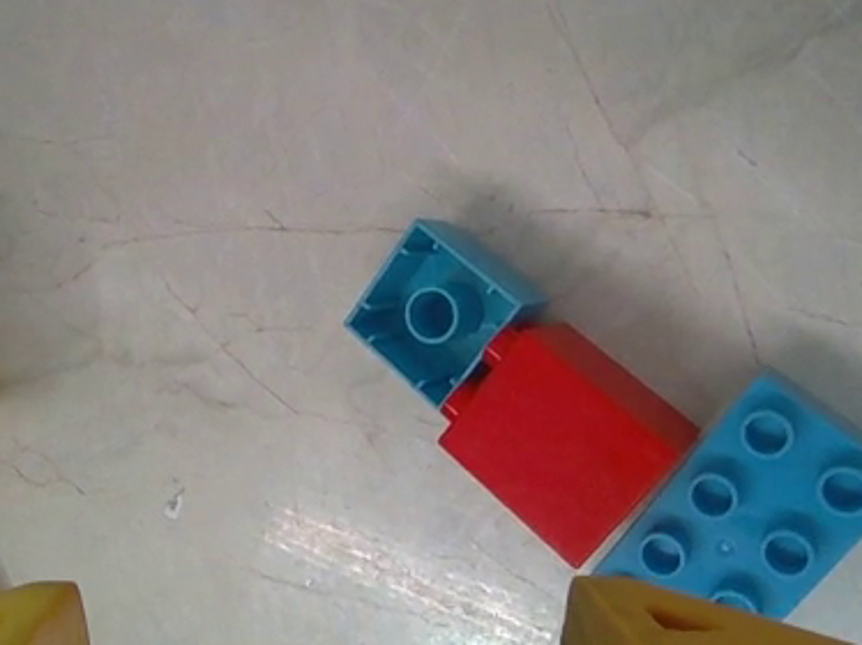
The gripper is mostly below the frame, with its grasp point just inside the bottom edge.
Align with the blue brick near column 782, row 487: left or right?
right
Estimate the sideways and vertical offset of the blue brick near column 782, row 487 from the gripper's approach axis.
8.9 centimetres right / 3.8 centimetres down
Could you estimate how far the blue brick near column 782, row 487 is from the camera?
around 17.2 centimetres
